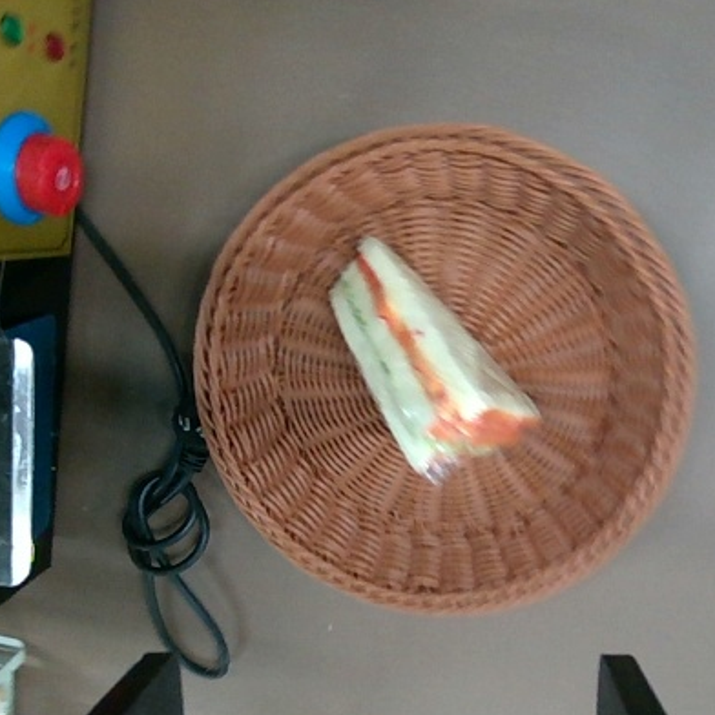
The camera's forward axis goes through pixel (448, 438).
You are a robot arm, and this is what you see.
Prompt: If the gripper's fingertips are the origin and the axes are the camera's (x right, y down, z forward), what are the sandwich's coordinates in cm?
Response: (0.3, -8.2, 19.1)

